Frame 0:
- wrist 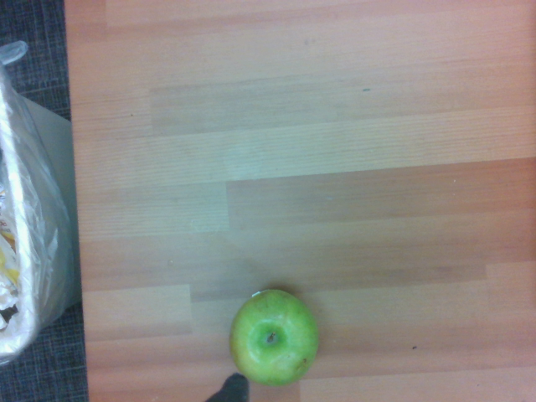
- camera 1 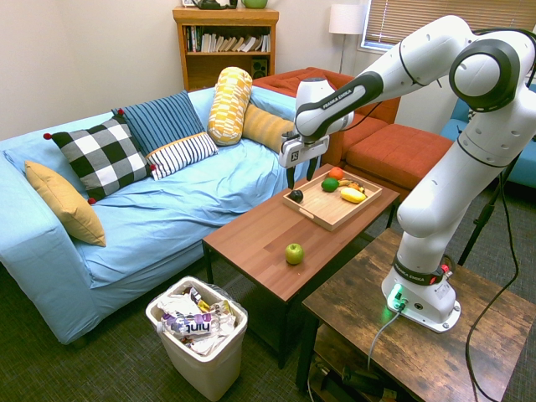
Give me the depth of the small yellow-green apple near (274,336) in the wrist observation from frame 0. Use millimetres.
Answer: Roughly 377 millimeters
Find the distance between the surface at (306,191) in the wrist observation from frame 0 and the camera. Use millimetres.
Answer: Roughly 425 millimeters
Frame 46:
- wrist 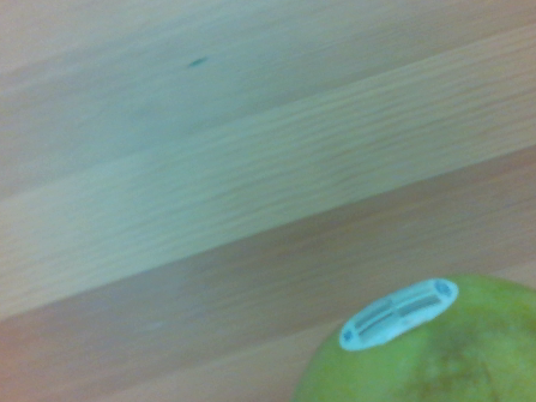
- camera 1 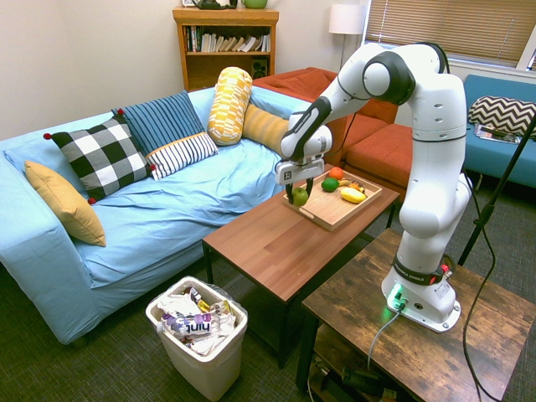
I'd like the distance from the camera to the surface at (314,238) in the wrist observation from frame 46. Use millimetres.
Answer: Roughly 276 millimeters
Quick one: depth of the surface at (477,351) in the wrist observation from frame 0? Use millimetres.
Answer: Roughly 416 millimeters
